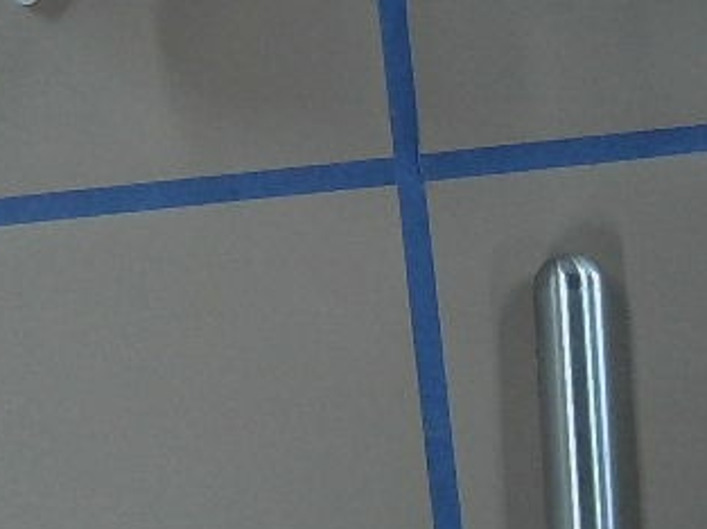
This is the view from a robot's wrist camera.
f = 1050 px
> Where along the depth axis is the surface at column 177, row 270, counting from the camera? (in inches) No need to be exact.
roughly 15 in
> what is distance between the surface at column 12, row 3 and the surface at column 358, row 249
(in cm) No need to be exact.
roughly 15 cm
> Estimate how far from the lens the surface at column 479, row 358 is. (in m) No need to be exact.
roughly 0.37 m
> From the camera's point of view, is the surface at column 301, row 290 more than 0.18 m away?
yes
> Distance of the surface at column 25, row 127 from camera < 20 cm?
no
